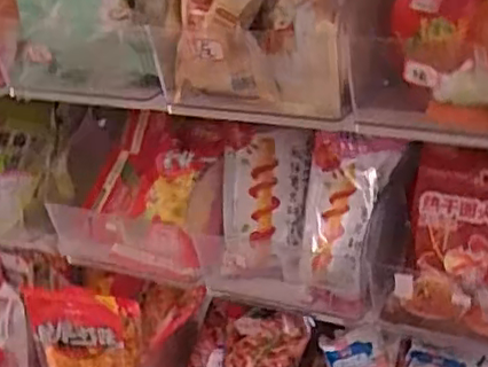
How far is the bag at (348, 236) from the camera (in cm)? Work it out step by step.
Endpoints: (362, 136), (342, 317)
True span: about 22.7 cm
Span in pixels = sqrt((362 - 342)^2 + (317 - 136)^2) = 182 px
Focal length: about 710 px
Depth = focal length * true span / span in pixels = 710 * 22.7 / 182 = 88.6 cm
